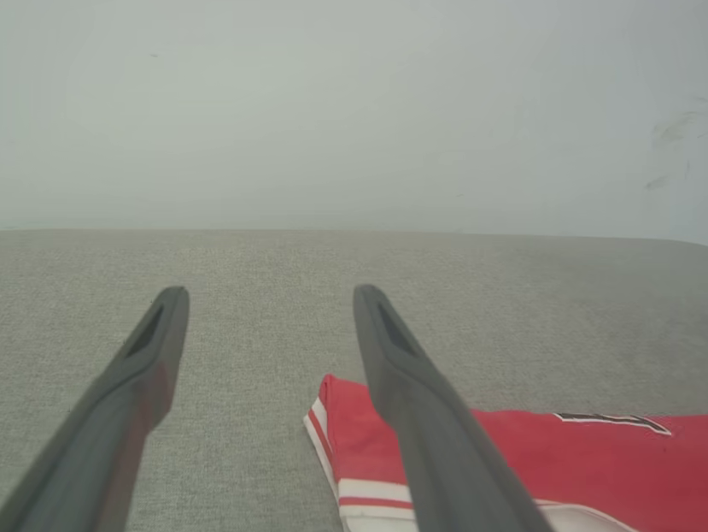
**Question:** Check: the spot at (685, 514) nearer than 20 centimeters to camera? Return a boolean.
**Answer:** False

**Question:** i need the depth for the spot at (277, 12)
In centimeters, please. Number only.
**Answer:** 52.5

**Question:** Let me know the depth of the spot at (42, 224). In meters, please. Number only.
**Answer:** 0.596

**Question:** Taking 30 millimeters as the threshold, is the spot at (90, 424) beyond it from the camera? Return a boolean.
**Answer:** True

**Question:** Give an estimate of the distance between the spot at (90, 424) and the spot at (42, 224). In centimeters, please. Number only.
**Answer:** 70.9

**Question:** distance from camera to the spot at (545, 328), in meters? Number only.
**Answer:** 0.371

